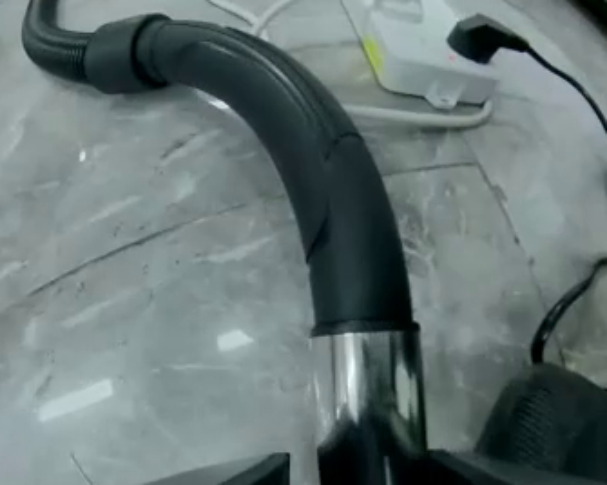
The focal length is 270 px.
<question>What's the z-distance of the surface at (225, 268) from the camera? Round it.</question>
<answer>12 cm</answer>
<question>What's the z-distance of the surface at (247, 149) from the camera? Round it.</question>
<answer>15 cm</answer>
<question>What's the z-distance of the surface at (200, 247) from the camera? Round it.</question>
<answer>13 cm</answer>
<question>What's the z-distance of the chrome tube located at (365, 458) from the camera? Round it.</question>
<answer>5 cm</answer>
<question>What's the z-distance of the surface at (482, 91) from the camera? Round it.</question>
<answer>18 cm</answer>
